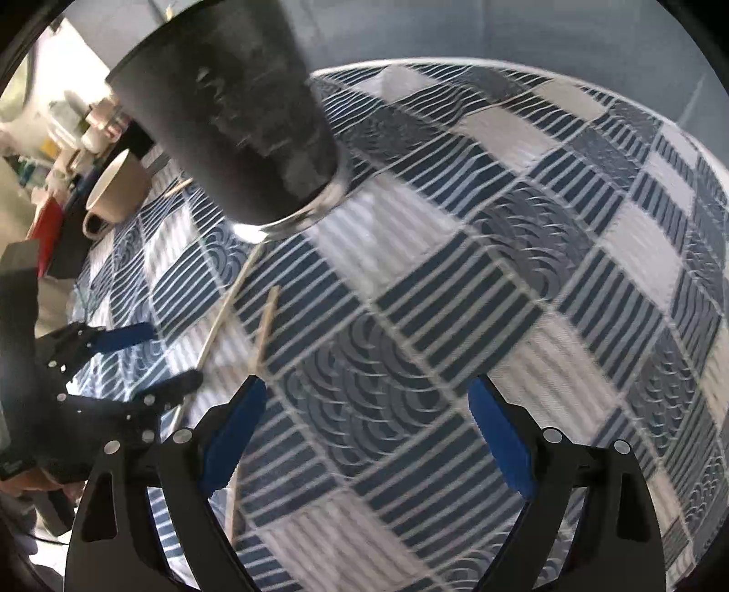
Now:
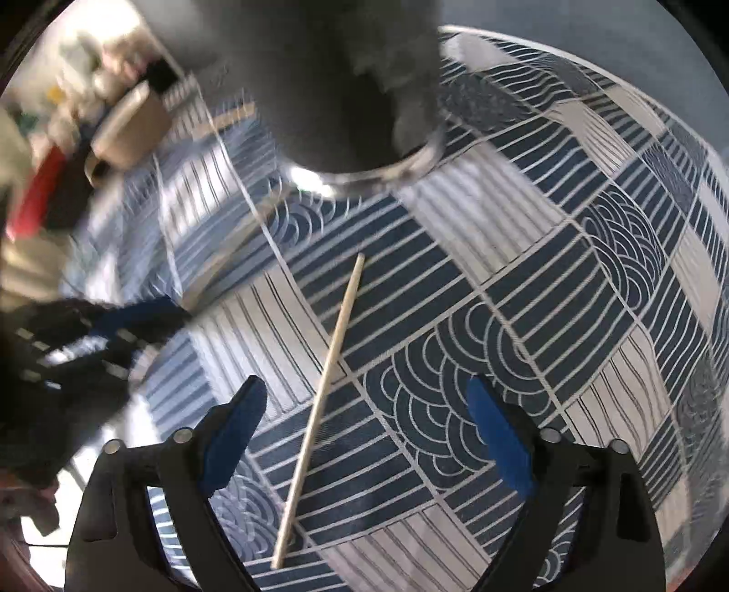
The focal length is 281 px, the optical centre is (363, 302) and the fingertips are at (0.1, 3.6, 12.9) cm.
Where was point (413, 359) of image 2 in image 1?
[317, 364]
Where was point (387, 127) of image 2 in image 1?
[280, 182]
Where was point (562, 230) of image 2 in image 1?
[453, 237]
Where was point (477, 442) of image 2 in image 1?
[371, 435]
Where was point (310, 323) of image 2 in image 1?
[242, 342]
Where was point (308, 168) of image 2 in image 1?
[235, 221]
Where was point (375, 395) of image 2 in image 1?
[288, 395]
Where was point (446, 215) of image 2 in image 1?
[342, 244]
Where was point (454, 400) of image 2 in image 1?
[353, 398]
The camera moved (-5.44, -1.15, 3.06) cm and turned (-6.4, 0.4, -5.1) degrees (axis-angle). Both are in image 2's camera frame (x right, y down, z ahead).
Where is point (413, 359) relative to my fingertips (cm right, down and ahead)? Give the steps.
Match in image 1: (317, 364)
Lens distortion: small
Without the rotation = (317, 364) rotated by (6.4, -0.4, 5.1) degrees = (312, 328)
Shift in x = 312 - 413 = -101 px
Pixels from centre = 312 - 363 = -51 px
Depth = (focal length * move right - pixels from centre * move ahead) / shift = (281 * (-5.44) - (-51) * 3.06) / (-101) = (-1528.64 - (-156.06)) / (-101) = -1372.58 / (-101) = 13.6 cm
Right of the camera = (x - centre x) * depth / focal length = (413 - 363) * 13.6 / 281 = 2.4 cm
Down from the camera = (y - centre y) * depth / focal length = (359 - 302) * 13.6 / 281 = 2.8 cm
Offset = (right, down, depth) - fingertips = (2.4, 2.8, 13.6) - (0.1, 3.6, 12.9) = (2.3, -0.8, 0.7) cm
Is that point where the fingertips would close? maybe
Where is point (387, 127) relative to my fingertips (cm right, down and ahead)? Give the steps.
Match in image 1: (280, 182)
Lens distortion: too large to triangulate
Depth ≈ 11.4 cm
Right of the camera ≈ 1.2 cm
Down from the camera ≈ -8.3 cm
Offset = (right, down, depth) - fingertips = (1.2, -8.3, 11.4) - (0.1, 3.6, 12.9) = (1.1, -11.9, -1.5) cm
Is that point where the fingertips would close? no
